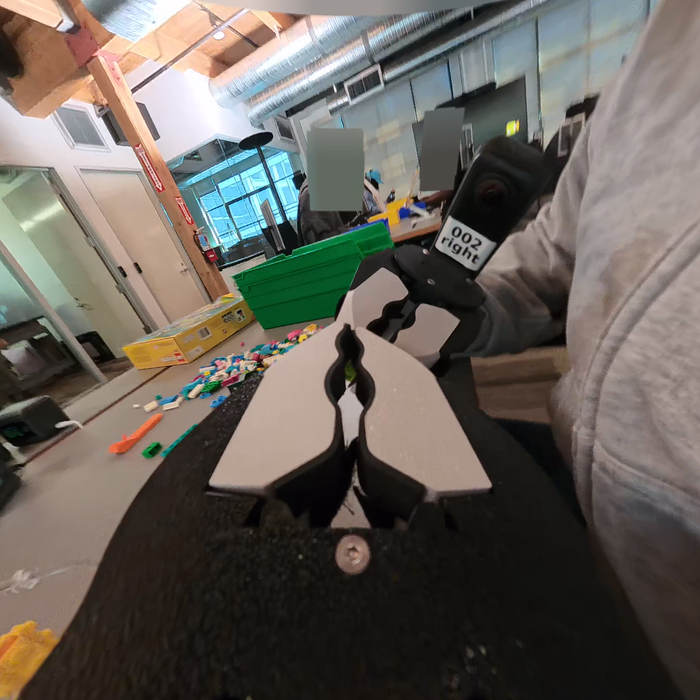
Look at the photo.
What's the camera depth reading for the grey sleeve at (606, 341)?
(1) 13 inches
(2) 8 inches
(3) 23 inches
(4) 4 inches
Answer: 4
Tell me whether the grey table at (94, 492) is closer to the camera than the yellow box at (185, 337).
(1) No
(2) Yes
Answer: 2
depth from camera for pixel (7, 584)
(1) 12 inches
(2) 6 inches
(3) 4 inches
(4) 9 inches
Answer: 4
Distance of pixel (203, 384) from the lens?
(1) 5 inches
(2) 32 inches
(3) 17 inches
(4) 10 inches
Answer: 3
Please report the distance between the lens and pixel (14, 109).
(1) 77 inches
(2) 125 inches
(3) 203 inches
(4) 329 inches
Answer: 2
